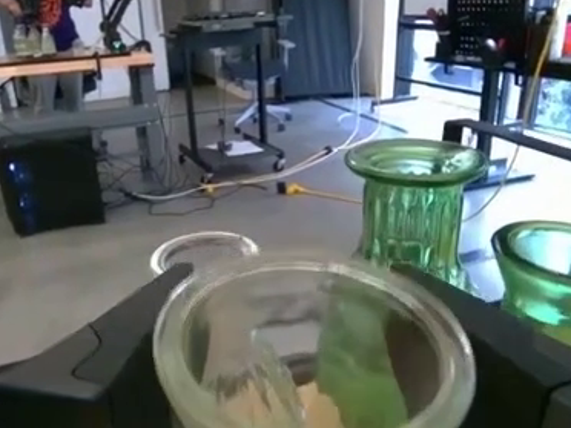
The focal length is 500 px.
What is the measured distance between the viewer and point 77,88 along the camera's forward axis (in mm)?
2925

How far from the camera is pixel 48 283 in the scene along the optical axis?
6.549ft

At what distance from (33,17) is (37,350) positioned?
1767 mm

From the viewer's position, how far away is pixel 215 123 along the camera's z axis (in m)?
3.595

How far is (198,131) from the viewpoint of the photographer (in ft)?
11.378

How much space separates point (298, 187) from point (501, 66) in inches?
46.93

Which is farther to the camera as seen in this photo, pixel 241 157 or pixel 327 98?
pixel 327 98

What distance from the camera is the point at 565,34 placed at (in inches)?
80.78

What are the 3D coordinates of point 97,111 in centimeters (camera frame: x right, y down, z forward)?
(-103.3, -56.4, 262.8)

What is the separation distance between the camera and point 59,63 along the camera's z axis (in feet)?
7.410

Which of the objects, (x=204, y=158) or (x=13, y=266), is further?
(x=204, y=158)

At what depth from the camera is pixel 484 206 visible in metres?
2.531

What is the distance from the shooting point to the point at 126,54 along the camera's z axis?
8.081 ft

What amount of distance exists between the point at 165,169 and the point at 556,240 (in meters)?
3.034

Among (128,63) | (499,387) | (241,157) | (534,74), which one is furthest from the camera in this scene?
(241,157)

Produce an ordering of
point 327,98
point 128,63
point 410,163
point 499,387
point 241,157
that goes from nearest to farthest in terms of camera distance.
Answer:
1. point 499,387
2. point 410,163
3. point 128,63
4. point 241,157
5. point 327,98

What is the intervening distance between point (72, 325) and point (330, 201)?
1.442m

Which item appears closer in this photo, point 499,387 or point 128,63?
point 499,387

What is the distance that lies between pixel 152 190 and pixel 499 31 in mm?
1919

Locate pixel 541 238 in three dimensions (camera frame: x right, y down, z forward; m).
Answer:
(0.068, 0.006, 0.140)

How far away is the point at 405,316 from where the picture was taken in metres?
0.090

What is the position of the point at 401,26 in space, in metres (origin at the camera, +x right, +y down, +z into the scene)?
(0.954, -1.561, 4.170)

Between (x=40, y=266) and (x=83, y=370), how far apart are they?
7.626 ft
